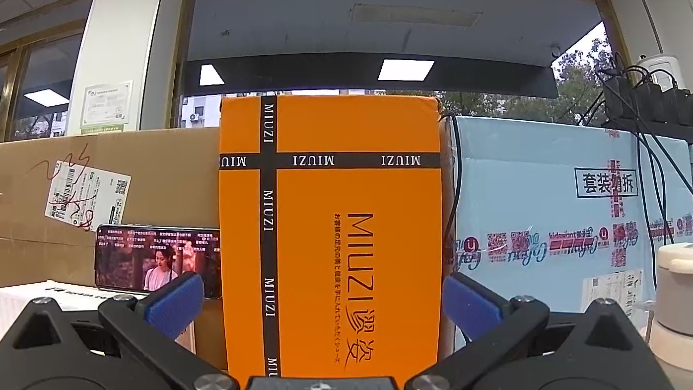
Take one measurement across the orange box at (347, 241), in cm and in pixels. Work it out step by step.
True span ≈ 20.6 cm
Opposite edges: (221, 241), (441, 241)
Span in the image = 441 - 221 = 220 px
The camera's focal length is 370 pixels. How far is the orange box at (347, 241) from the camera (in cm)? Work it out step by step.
Depth = focal length · true span / span in the image = 370 · 20.6 / 220 = 34.6 cm
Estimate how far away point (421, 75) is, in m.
3.859
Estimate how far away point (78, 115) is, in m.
1.712
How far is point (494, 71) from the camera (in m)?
3.778
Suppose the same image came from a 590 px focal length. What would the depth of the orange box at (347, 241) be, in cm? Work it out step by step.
Depth = focal length · true span / span in the image = 590 · 20.6 / 220 = 55.2 cm
